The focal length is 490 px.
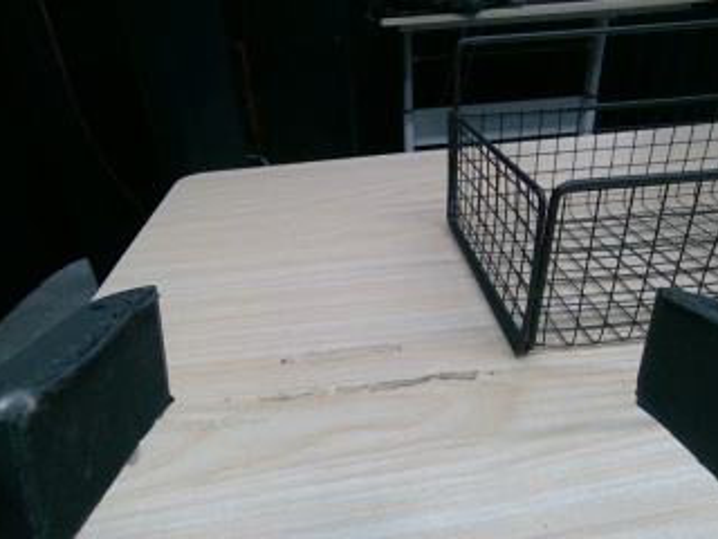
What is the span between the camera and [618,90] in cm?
144.9

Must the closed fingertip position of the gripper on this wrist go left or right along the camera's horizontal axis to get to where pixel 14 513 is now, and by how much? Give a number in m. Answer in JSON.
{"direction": "left", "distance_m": 0.047}

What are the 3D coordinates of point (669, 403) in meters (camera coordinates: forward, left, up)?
(0.077, -0.049, -0.021)

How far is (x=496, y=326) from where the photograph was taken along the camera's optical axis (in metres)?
0.240

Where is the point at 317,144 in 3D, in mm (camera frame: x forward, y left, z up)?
(1607, 137, 410)

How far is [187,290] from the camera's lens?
0.295 meters

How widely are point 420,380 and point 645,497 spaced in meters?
0.090

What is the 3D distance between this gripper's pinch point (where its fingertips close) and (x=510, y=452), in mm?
96

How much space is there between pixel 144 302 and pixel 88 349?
15mm

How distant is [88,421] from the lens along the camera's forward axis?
63 mm

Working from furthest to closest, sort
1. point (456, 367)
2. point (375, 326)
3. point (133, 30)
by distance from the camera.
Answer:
point (133, 30) > point (375, 326) > point (456, 367)

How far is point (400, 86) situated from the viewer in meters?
1.520

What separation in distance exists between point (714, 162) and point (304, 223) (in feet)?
1.149

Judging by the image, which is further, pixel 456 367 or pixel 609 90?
pixel 609 90

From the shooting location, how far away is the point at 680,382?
7.5cm

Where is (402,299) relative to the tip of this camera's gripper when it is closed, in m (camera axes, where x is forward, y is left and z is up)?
(0.155, -0.014, -0.009)

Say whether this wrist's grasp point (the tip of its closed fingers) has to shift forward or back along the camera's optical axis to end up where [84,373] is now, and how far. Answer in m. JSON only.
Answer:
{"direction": "back", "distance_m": 0.052}

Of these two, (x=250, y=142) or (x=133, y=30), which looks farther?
(x=250, y=142)

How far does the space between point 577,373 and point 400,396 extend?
76 mm

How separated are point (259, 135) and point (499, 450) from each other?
5.077ft

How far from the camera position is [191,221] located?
1.289ft

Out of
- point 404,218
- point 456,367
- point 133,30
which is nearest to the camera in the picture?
point 456,367

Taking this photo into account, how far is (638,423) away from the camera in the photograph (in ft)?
0.596

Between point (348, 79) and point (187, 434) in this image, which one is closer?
point (187, 434)

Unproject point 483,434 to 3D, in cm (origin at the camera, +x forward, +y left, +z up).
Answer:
(18.4, -4.7, -6.2)

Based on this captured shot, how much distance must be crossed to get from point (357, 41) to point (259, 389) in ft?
4.747

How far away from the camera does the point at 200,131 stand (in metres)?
1.378
